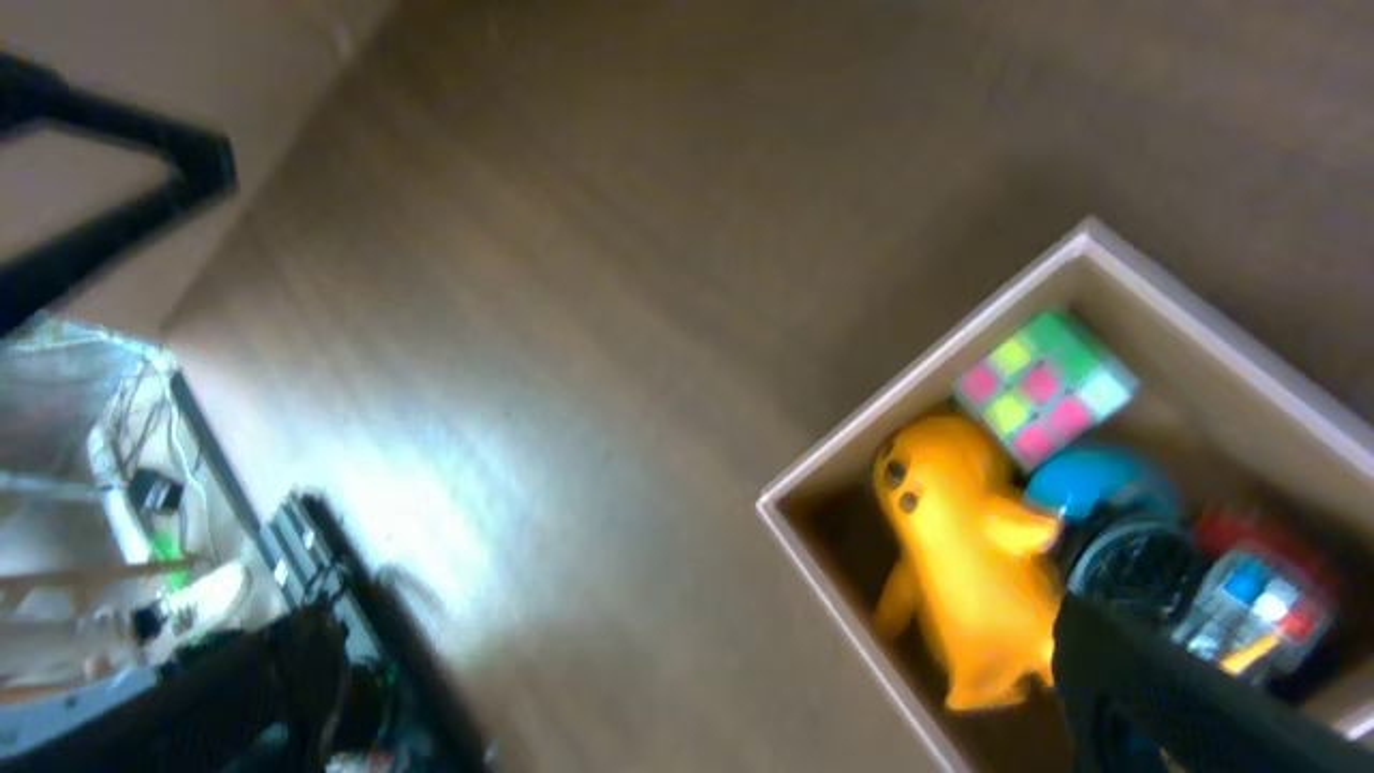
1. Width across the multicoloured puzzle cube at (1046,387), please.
64 mm.
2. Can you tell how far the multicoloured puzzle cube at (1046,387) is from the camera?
329 mm.
